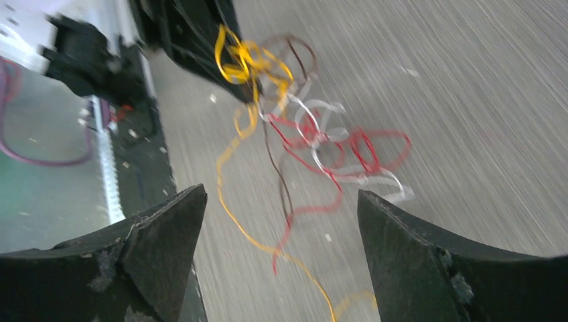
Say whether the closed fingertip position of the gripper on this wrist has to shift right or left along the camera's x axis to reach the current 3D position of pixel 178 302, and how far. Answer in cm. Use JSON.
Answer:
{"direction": "left", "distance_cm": 4.1}

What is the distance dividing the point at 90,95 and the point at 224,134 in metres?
0.212

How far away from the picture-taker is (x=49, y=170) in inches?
20.93

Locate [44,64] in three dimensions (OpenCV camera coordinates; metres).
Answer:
(-0.313, -0.127, 0.372)

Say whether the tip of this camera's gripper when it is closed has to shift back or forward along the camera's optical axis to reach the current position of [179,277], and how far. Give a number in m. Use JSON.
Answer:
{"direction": "back", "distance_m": 0.033}

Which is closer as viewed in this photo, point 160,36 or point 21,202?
point 160,36

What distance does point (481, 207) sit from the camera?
1.057ft

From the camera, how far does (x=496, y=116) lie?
33.9cm

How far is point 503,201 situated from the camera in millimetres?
317

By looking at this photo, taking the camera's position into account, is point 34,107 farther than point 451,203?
Yes

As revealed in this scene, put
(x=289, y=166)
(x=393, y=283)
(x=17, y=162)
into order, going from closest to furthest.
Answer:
(x=393, y=283) → (x=289, y=166) → (x=17, y=162)

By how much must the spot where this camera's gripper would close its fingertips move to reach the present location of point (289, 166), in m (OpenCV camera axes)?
(0.008, -0.010, 0.251)

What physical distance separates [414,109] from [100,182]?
0.505 metres

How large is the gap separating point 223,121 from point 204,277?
22.9cm

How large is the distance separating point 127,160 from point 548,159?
0.578 meters

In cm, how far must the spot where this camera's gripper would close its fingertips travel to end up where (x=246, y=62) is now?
13.5

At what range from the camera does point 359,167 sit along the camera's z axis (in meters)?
0.372

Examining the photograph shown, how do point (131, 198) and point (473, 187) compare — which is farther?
point (131, 198)

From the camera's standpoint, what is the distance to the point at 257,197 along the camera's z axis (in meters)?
0.403

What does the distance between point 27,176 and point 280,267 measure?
1.722 ft

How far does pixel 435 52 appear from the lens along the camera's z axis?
0.378 m

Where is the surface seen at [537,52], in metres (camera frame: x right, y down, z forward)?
(0.301, -0.130, 0.343)

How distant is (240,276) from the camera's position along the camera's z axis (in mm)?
383

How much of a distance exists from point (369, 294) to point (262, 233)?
5.94 inches

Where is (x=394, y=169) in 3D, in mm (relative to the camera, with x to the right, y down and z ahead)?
(135, 9, 359)

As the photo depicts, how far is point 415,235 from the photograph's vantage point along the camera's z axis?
0.086m

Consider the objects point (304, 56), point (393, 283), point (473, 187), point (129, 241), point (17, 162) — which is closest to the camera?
point (129, 241)
